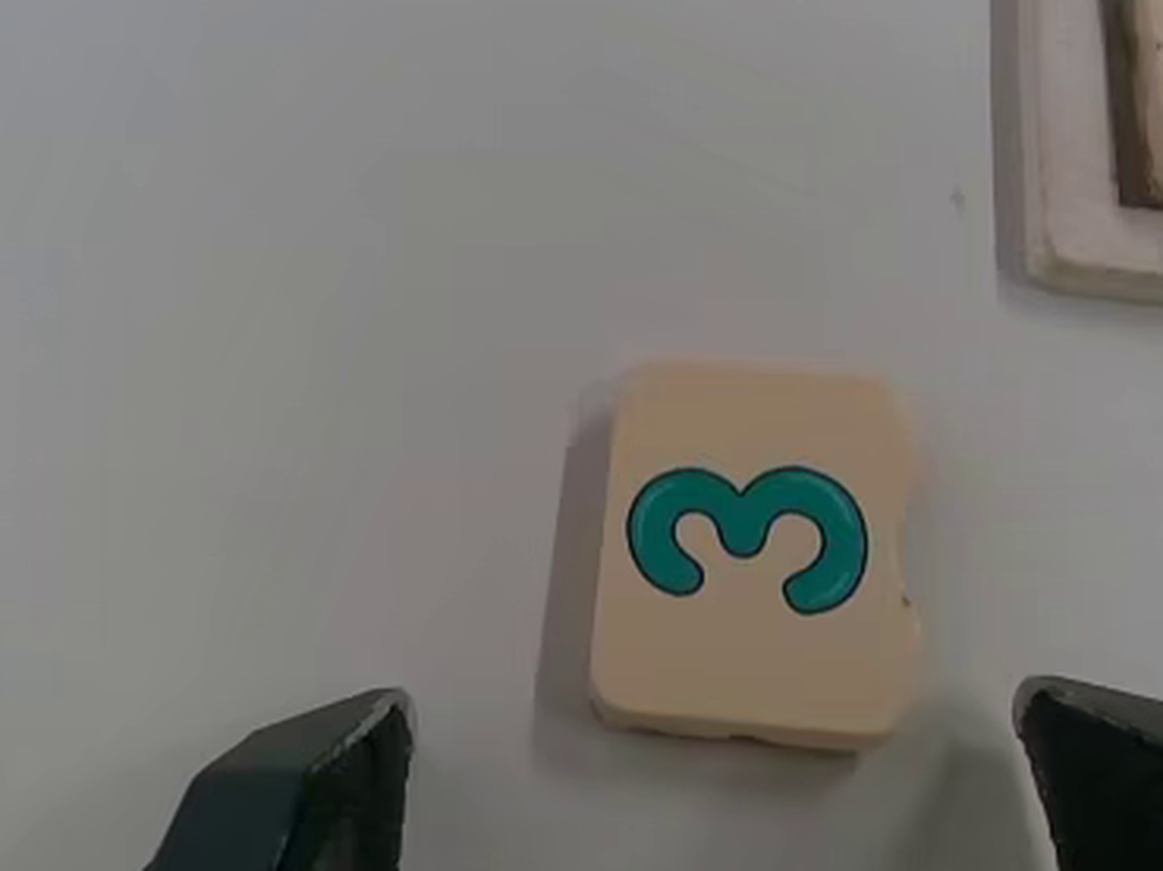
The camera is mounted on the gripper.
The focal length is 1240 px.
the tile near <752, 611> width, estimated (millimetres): 26
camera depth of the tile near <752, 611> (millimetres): 106
